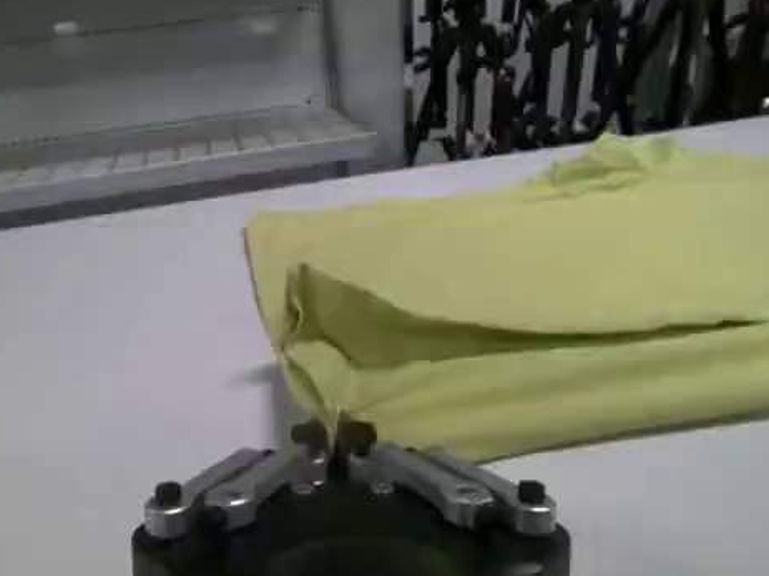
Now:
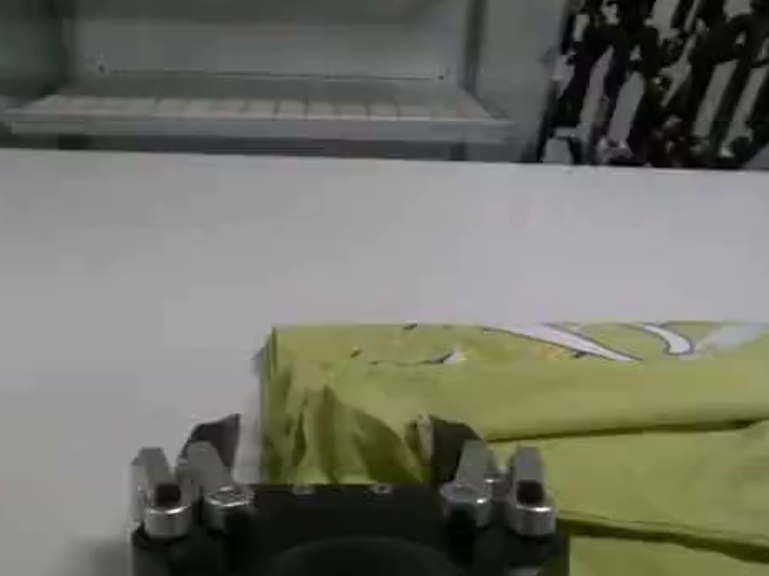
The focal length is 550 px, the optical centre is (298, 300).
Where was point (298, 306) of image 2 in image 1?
[141, 378]
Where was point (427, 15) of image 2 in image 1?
[282, 45]
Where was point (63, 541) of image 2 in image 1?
out of view
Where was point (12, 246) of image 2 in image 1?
out of view
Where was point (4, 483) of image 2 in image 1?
out of view
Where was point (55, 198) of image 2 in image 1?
out of view
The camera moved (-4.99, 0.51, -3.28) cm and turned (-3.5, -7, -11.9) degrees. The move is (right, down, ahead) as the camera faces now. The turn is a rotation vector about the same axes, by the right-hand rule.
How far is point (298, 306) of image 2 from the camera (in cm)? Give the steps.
Same point in image 1: (141, 378)
Lens distortion: small
With the camera's turn undone = (141, 378) rotated by (3.5, 7, 11.9) degrees = (203, 316)
Shift in x = 203 − 298 = -95 px
Pixels from centre = 203 − 298 = -95 px
Depth = (focal length × move right − pixels from centre × move ahead) ÷ shift = (550 × (-4.99) − (-95) × (-3.28)) ÷ (-95) = (-2744.5 − 311.6) ÷ (-95) = -3056.1 ÷ (-95) = 32.2 cm
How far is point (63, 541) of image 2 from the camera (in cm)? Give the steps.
Same point in image 1: out of view, so can't triangulate
Depth by eye ≈ 18.9 cm
